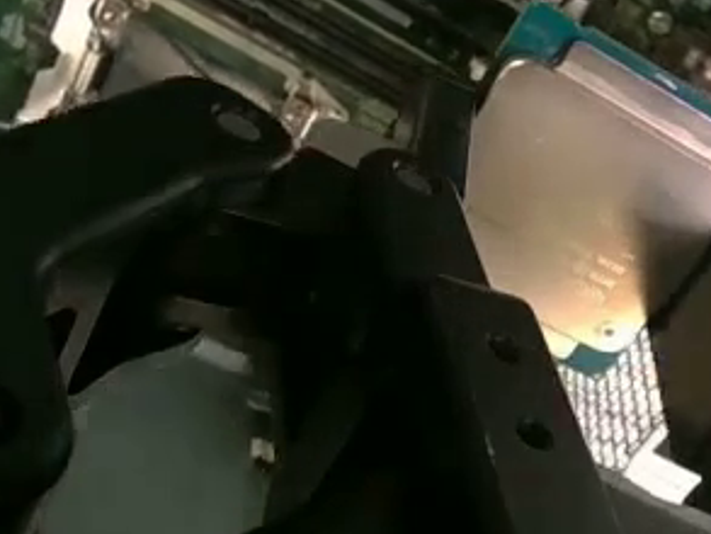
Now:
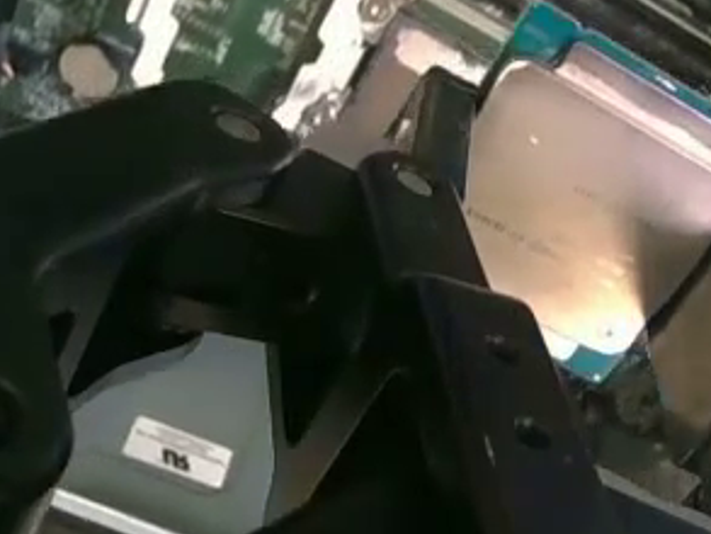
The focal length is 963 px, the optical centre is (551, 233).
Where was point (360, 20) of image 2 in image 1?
[94, 25]
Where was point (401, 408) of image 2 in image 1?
on the gripper
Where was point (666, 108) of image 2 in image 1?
moved
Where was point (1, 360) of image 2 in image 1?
on the gripper
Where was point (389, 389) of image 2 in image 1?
on the gripper
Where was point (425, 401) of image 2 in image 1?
on the gripper
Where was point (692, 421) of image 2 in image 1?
on the gripper
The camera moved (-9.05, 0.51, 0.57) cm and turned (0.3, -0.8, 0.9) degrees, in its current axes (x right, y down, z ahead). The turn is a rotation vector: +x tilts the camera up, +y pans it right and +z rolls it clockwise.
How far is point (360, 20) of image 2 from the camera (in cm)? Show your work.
Same point in image 1: (94, 25)
Lens distortion: small
With the camera's turn undone = (94, 25) rotated by (-0.3, 0.8, -0.9) degrees = (108, 39)
Parallax in x = 108 − 360 = -252 px
Pixels from centre = 108 − 551 = -443 px
Depth = (focal length × move right − pixels from centre × move ahead) ÷ parallax = (963 × (-9.05) − (-443) × 0.57) ÷ (-252) = (-8715.15 − (-252.51)) ÷ (-252) = -8462.64 ÷ (-252) = 33.6 cm
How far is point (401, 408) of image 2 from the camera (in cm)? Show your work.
Same point in image 1: it moves with the camera, so can't triangulate
Depth by eye ≈ 8.6 cm
